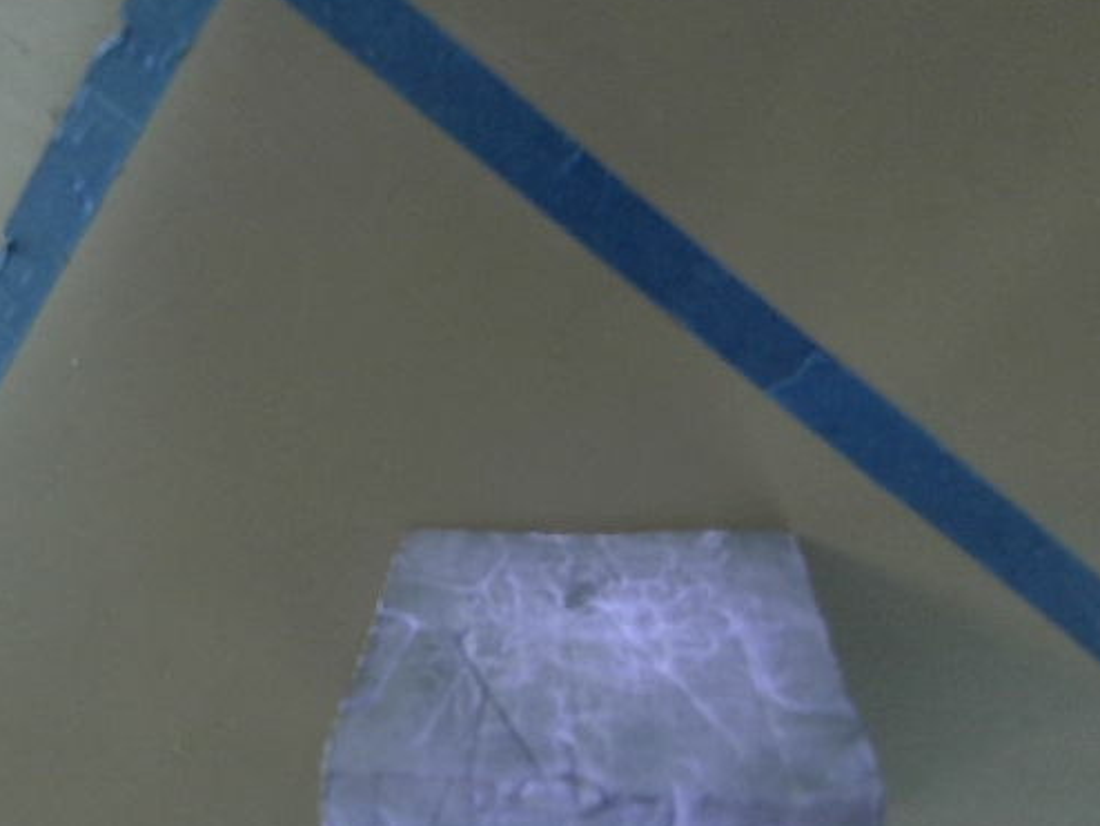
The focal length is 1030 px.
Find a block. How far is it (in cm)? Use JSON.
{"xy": [602, 789], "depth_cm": 11.4}
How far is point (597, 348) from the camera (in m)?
0.150
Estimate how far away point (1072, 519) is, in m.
0.153
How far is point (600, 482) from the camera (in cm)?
16.0
